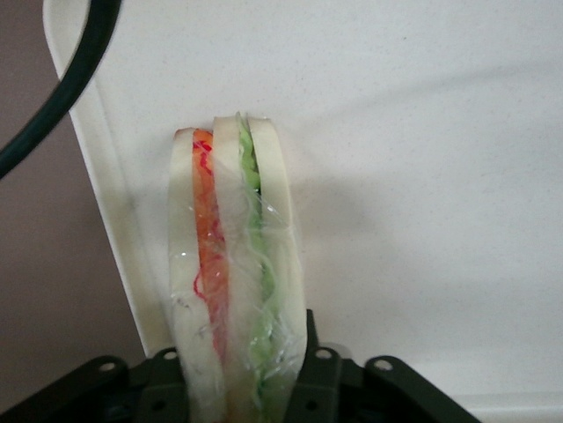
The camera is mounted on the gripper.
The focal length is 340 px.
Ranking the tray @ (422, 176) and the sandwich @ (236, 282) by depth, the farther comes out as the tray.
From the lens, the spot at (32, 270) is about 20.4 cm away.
The picture puts the spot at (98, 114) at a depth of 16.8 cm.
Between the spot at (266, 411) and the spot at (422, 341), the one closer to the camera is the spot at (266, 411).
Of the two, the spot at (159, 210) and the spot at (187, 154), the farther is the spot at (159, 210).
The spot at (411, 120) has a depth from the camera of 15.3 cm.
The distance of the sandwich @ (236, 282) from the tray @ (422, 176) is about 10.2 cm.
